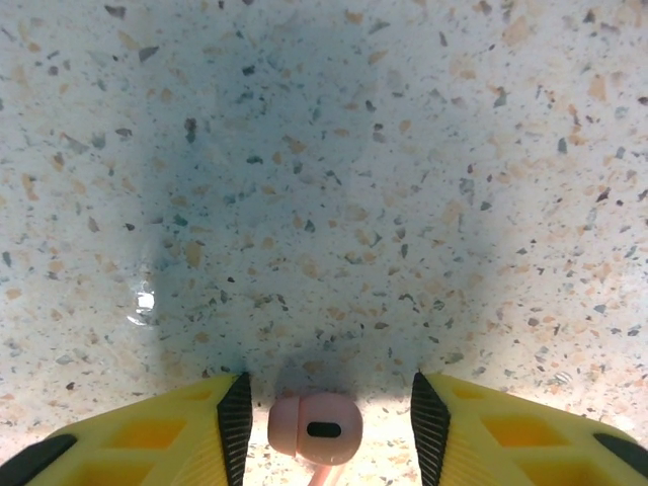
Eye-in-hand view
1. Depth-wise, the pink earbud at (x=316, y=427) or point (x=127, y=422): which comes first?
Out of the pink earbud at (x=316, y=427) and point (x=127, y=422), closest to the camera is point (x=127, y=422).
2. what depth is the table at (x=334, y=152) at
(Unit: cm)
The estimated depth of the table at (x=334, y=152) from the camera is 7.6 cm.
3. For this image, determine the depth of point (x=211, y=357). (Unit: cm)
The depth of point (x=211, y=357) is 8.9 cm.
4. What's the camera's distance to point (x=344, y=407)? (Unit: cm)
In camera coordinates, point (x=344, y=407) has a depth of 9.1 cm.
